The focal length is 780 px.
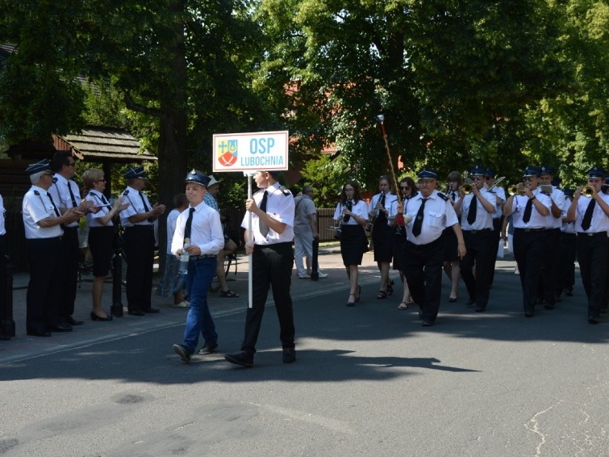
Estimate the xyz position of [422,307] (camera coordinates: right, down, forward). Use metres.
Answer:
(1.58, 1.06, 10.44)

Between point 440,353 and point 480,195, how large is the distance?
3471 millimetres

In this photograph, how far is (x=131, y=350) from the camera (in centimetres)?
858

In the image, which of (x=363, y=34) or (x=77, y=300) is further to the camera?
(x=363, y=34)

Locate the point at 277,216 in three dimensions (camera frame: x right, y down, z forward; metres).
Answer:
(-0.26, -0.11, 7.60)

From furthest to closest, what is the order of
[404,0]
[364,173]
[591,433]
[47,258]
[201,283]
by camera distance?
1. [364,173]
2. [404,0]
3. [47,258]
4. [201,283]
5. [591,433]

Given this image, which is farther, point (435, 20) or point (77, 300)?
point (435, 20)

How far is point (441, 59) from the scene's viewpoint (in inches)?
909

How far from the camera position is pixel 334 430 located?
5576 millimetres

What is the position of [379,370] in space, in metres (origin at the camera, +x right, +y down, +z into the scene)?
(0.72, 1.37, 7.50)

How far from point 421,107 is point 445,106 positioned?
0.75m

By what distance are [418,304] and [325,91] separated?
17.1m

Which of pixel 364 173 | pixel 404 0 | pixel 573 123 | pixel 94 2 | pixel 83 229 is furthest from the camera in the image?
pixel 573 123

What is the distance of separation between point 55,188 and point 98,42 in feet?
13.1

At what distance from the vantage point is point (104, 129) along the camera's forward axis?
2451 centimetres

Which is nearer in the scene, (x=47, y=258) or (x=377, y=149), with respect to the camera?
(x=47, y=258)

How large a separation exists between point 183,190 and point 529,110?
18451 millimetres

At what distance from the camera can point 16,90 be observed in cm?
1314

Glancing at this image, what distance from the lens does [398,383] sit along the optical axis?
695 centimetres

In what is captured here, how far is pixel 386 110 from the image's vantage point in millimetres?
25782

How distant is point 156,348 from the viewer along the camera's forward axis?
8637 millimetres

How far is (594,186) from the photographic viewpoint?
34.0ft

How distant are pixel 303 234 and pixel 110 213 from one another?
645 cm
